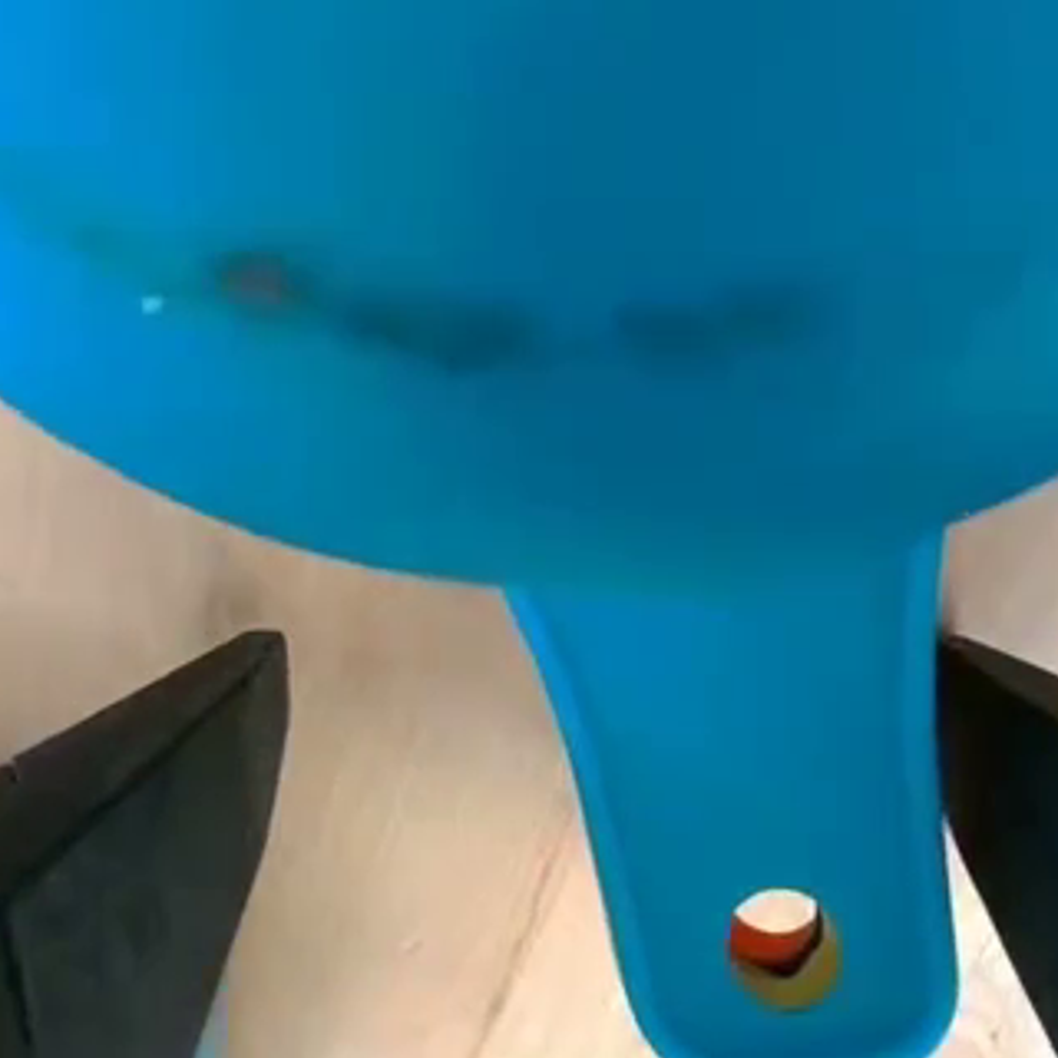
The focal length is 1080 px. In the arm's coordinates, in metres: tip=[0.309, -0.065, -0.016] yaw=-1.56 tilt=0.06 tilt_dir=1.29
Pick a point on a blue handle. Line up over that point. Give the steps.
Blue handle: pixel (738, 695)
Where the gripper would land: (600, 674)
Error right in the picture ~ 0.012 m
Error up in the picture ~ 0.005 m
Picture right, in the arm's axes = (cos(yaw), sin(yaw)) = (cos(-1.56), sin(-1.56)) = (0.011, -1.000)
Picture up, in the arm's axes = (-sin(yaw), cos(yaw)) = (1.000, 0.011)
Move = error right * picture right + error up * picture up = 0.012 * (0.011, -1.000) + 0.005 * (1.000, 0.011) = (0.005, -0.012) m
New position = tip + move = (0.309, -0.065) + (0.005, -0.012) = (0.314, -0.077) m
Distance to move = sqrt(0.005**2 + (-0.012)**2) = 0.013 m
Lined up to begin with (within 0.02 m)? 0.013 < 0.02, so yes
